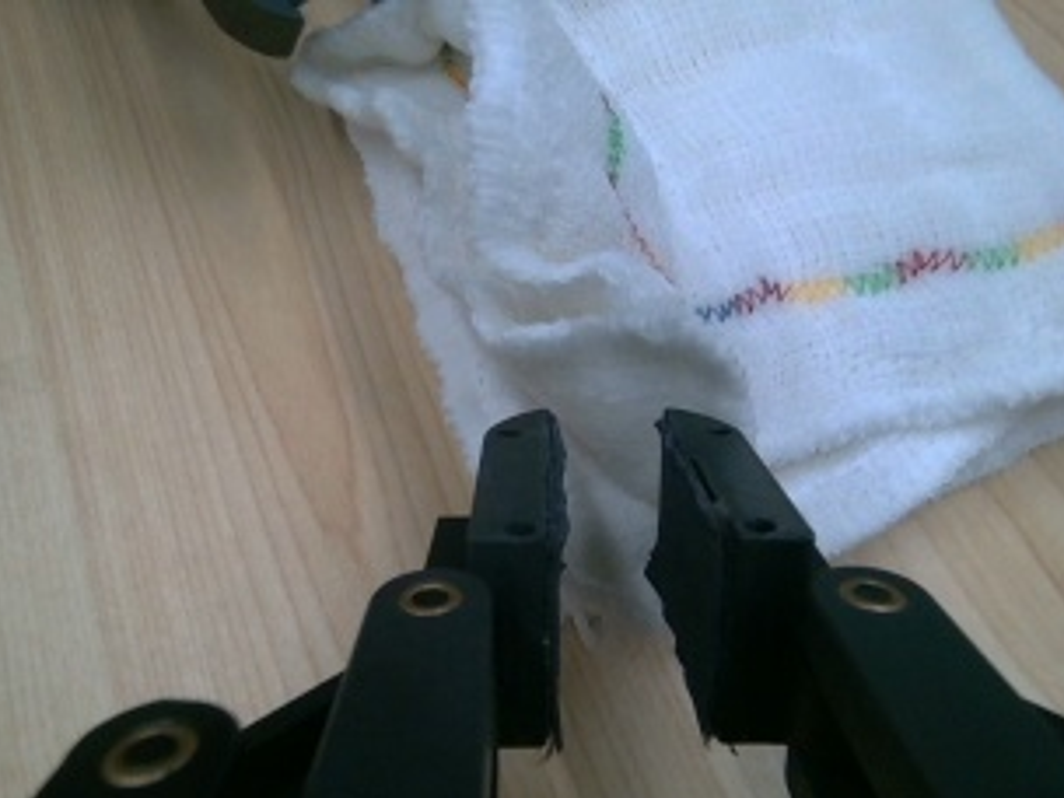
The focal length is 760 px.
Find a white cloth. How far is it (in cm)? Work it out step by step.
Pixel: (771, 215)
Endpoints: (438, 359), (1039, 76)
Apparent size = √((1039 - 438)² + (359 - 76)²) = 664 px
True size ≈ 12.5 cm
Depth = focal length · true size / apparent size = 760 · 12.5 / 664 = 14.3 cm
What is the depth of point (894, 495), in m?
0.123
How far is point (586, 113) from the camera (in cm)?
10.0
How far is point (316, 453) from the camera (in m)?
0.130
